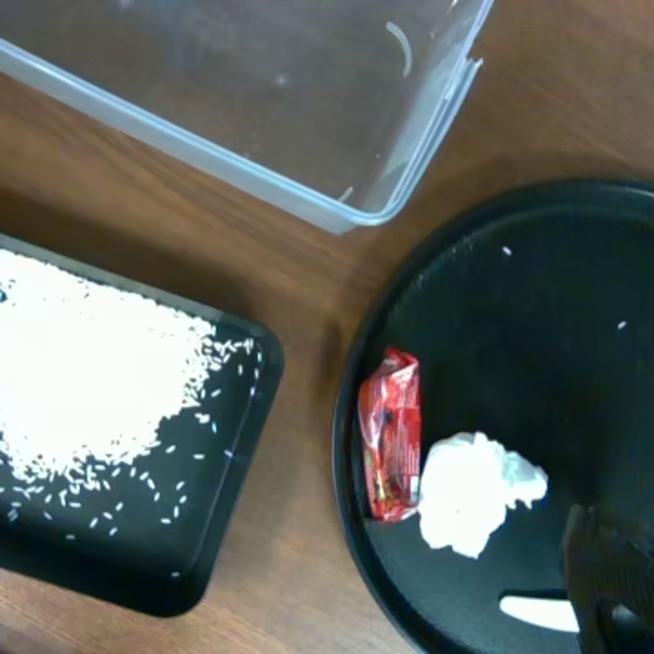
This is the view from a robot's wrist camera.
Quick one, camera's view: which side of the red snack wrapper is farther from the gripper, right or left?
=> right
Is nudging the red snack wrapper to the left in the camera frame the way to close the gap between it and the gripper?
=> yes
